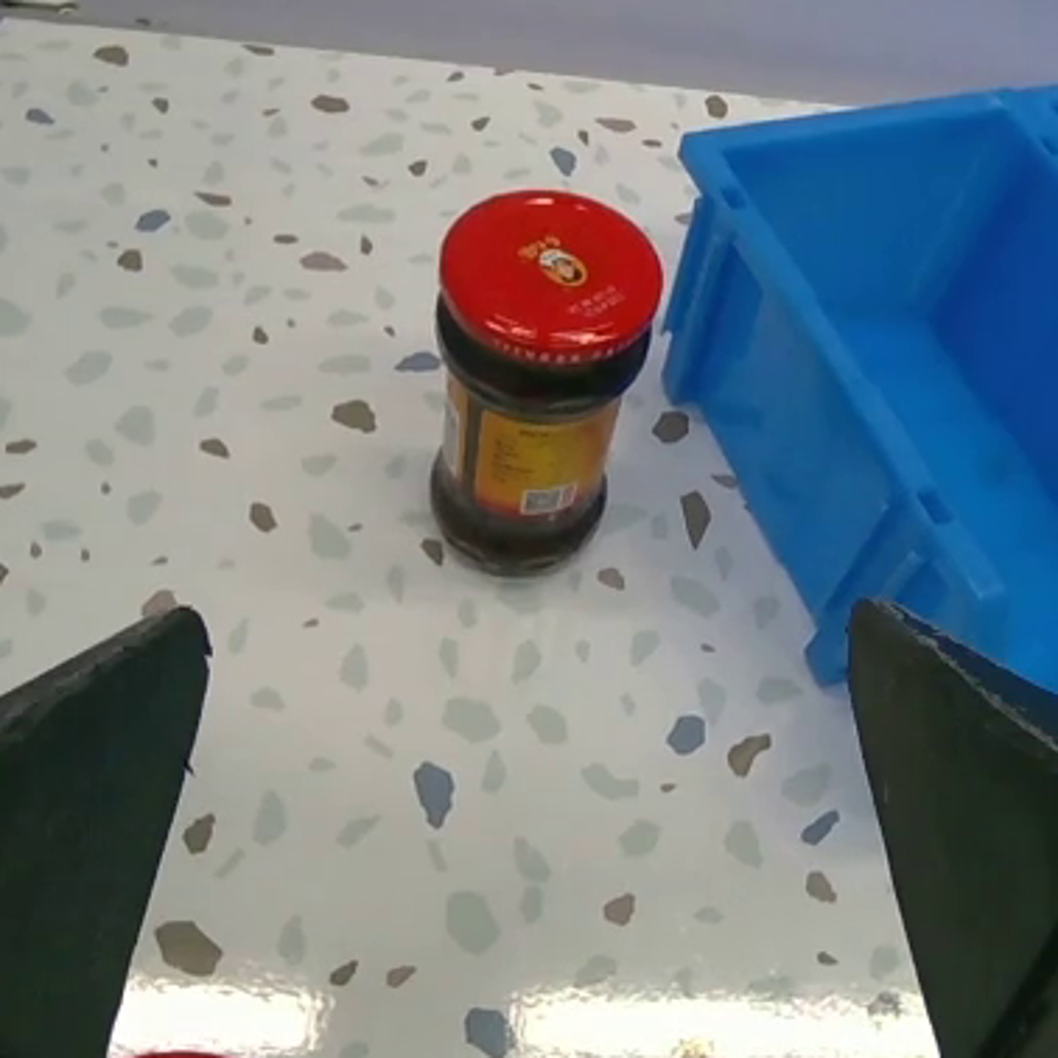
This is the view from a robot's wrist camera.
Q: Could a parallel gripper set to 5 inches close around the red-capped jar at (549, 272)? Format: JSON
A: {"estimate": true}
